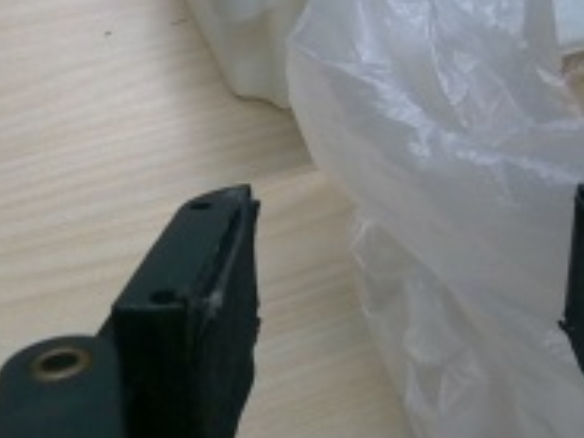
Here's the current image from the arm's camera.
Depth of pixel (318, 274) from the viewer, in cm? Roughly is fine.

The camera is 24 cm from pixel (318, 274).

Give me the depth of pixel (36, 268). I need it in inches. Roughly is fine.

Estimated at 9 in.

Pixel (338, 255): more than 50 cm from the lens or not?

No.

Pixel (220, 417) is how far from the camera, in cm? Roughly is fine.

Looks like 8 cm.

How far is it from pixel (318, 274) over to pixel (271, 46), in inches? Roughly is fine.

Looks like 3 in.

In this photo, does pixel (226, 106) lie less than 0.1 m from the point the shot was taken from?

No.

